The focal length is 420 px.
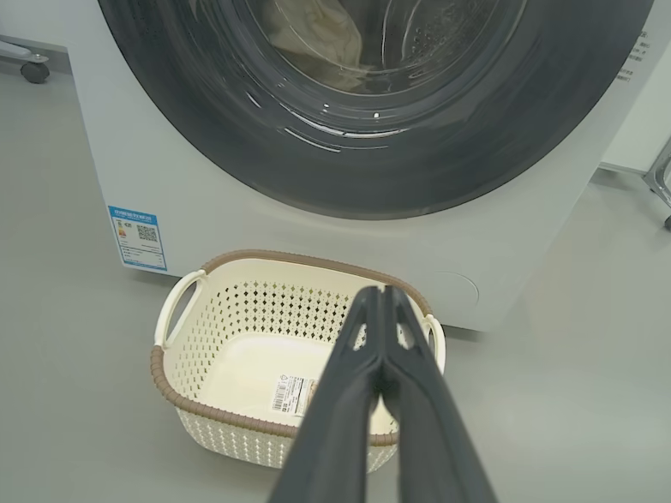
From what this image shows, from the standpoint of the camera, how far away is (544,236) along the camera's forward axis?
0.51 m

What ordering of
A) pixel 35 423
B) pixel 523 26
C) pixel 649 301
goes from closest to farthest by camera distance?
pixel 523 26
pixel 35 423
pixel 649 301

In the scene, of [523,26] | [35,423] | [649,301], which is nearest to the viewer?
[523,26]

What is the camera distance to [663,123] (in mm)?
1029

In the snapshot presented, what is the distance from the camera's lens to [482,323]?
63.4 cm

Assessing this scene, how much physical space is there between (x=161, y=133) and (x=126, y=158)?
6.8 centimetres

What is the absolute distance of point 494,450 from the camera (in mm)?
535

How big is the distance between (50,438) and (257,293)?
280 millimetres

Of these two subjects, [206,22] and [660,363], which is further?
[660,363]

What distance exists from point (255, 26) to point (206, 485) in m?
0.51

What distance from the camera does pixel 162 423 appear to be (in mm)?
527

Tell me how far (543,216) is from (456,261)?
128 millimetres

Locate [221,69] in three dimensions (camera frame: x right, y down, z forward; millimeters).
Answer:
(-114, -183, 427)

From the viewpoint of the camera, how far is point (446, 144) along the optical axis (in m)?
0.42

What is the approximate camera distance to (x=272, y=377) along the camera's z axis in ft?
1.89

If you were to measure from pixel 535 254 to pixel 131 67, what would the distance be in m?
0.51

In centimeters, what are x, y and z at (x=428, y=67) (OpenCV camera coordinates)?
(10.2, -20.1, 44.1)

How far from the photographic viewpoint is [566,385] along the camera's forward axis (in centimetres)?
62.1

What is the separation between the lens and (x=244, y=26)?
1.431 ft

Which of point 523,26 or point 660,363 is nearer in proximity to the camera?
point 523,26

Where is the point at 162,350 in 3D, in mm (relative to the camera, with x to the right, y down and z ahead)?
(-172, 99, 442)

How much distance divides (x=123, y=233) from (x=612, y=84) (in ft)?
2.08
